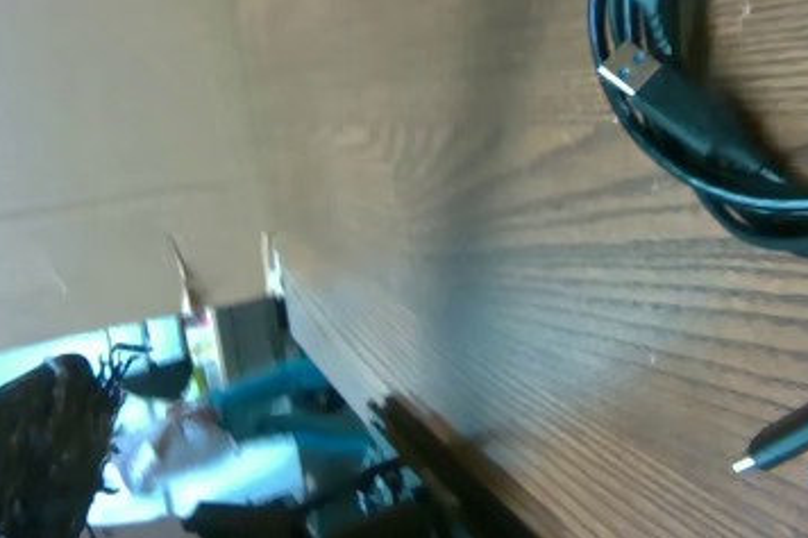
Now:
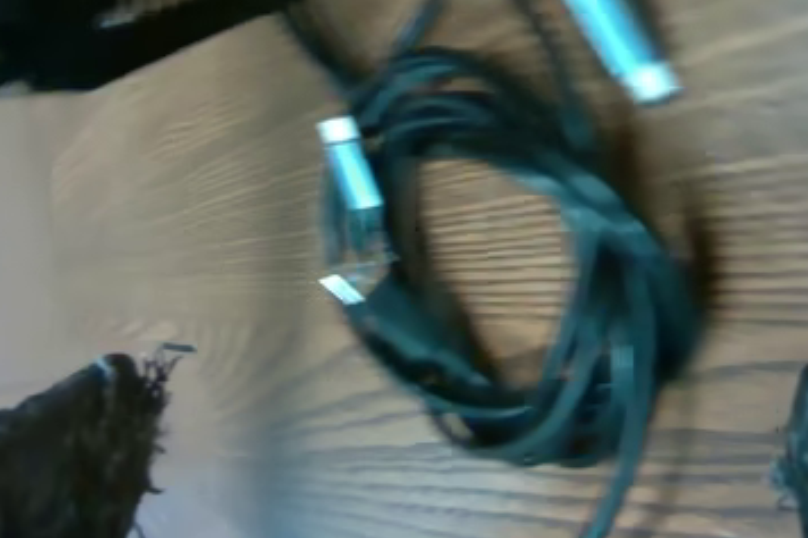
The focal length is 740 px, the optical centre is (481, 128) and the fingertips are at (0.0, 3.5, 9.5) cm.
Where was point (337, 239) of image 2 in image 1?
[600, 33]
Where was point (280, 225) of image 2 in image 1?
[495, 28]
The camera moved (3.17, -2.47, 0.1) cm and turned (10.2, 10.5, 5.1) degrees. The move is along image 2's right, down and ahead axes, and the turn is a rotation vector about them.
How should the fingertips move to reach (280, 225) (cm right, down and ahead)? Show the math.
Same point in image 1: (495, 28)
Lens distortion: small
Corrected for the turn = (495, 28) rotated by (-10.2, -10.5, -5.1) degrees = (355, 165)
Parallax in x = 355 - 280 = 75 px
Pixels from centre = 355 - 481 = -126 px
Depth = (focal length * move right - pixels from centre * move ahead) / parallax = (740 * 3.17 - (-126) * 0.1) / 75 = (2345.8 - (-12.6)) / 75 = 2358.4 / 75 = 31.4 cm
Right of the camera = (x - centre x) * depth / focal length = (280 - 481) * 31.4 / 740 = -8.5 cm
Down from the camera = (y - centre y) * depth / focal length = (225 - 128) * 31.4 / 740 = 4.1 cm
From the fingertips = (right, down, depth) - fingertips = (-8.5, 4.1, 31.4) - (0.0, 3.5, 9.5) = (-8.5, 0.6, 21.9) cm
Between the fingers? no
